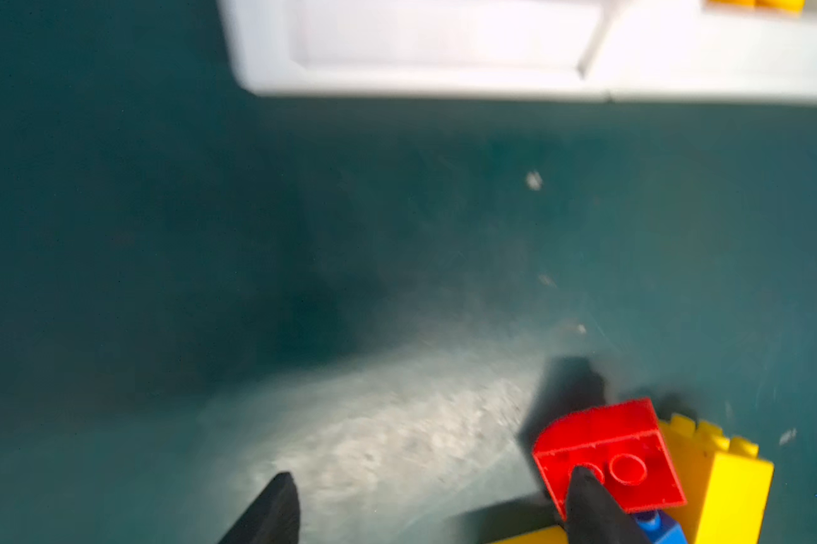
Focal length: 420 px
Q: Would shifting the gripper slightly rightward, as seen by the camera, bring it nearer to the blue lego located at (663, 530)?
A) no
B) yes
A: B
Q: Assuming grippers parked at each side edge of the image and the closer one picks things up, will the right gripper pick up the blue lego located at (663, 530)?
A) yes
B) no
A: A
